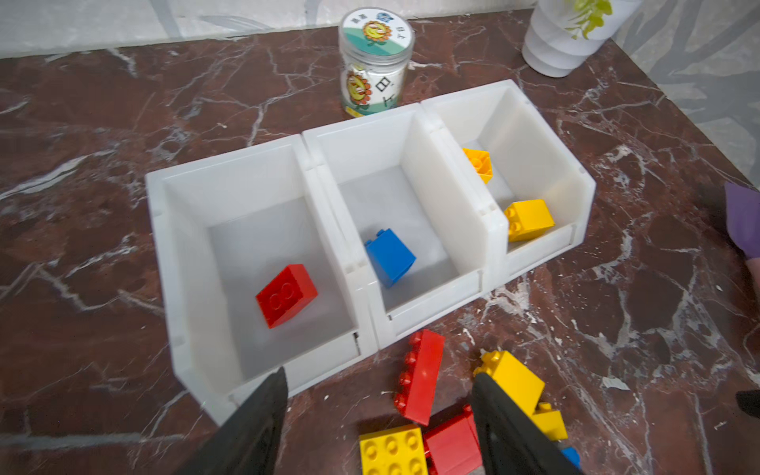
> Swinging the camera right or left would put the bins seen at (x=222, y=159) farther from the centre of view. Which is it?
right
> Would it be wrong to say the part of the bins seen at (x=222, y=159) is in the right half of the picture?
yes
